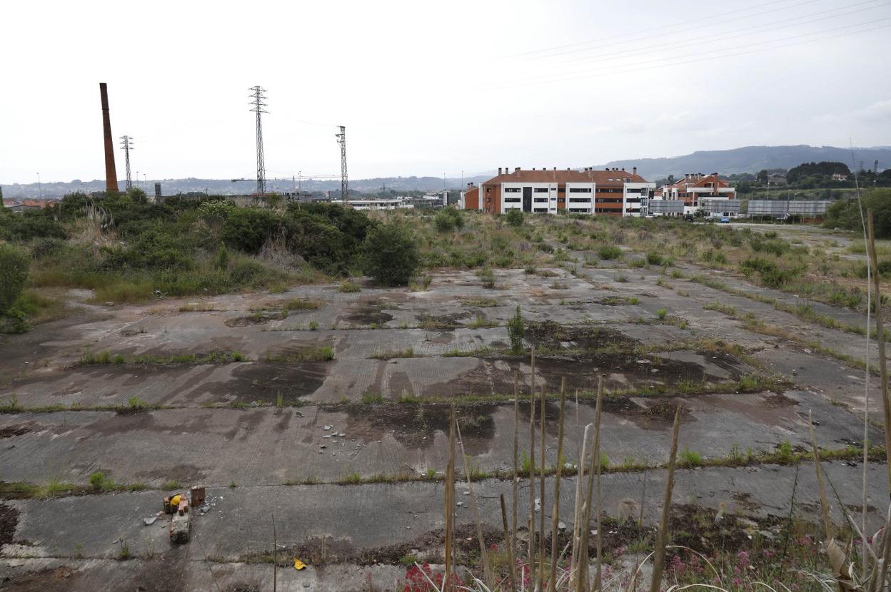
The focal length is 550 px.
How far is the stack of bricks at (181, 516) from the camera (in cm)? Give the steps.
Edges: (181, 495), (179, 544)
Real size ≈ 39.4 cm
Size in pixels = √((181 − 179)² + (544 − 495)²) = 49 px
Distance from the camera = focal length × real size / size in pixels = 550 × 39.4 / 49 = 442.2 cm
